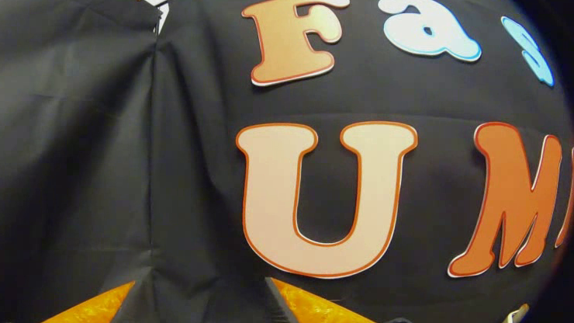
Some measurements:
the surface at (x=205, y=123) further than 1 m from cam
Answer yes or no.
No.
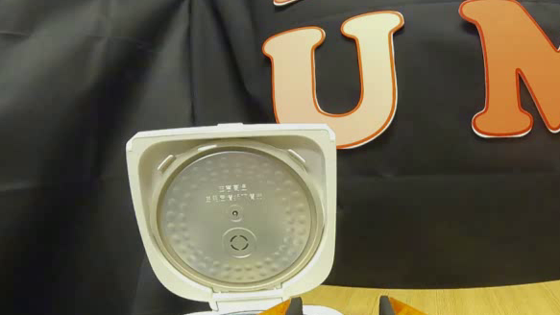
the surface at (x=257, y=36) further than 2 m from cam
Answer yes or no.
No.
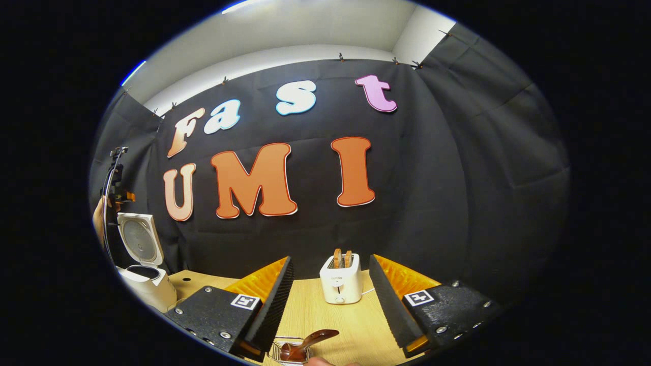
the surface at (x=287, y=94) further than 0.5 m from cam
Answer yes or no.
Yes.
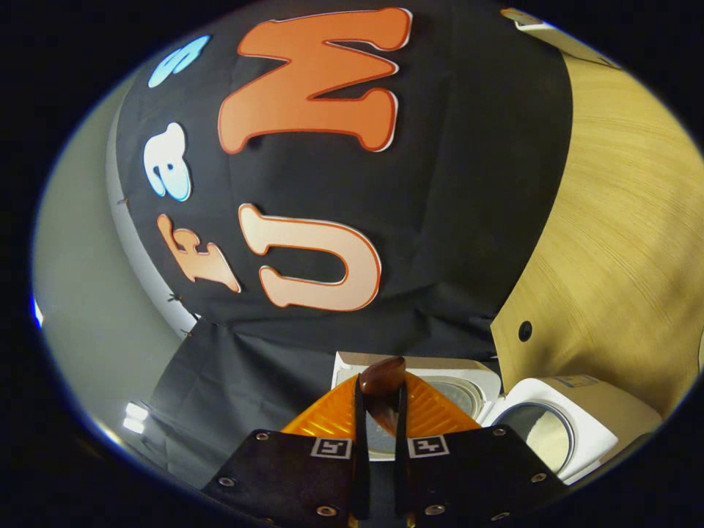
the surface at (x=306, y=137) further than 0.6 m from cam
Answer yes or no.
No.
